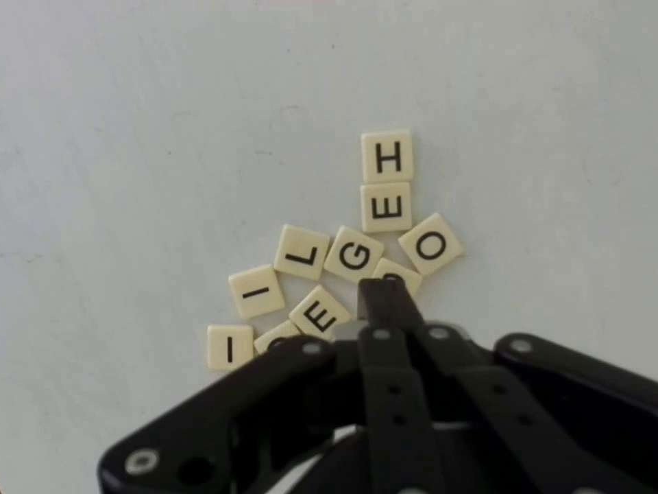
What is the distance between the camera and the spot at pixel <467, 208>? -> Roughly 20.1 centimeters
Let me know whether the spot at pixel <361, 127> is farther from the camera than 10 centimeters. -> Yes
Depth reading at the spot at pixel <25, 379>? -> Roughly 20.8 centimeters
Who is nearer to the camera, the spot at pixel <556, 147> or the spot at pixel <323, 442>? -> The spot at pixel <323, 442>
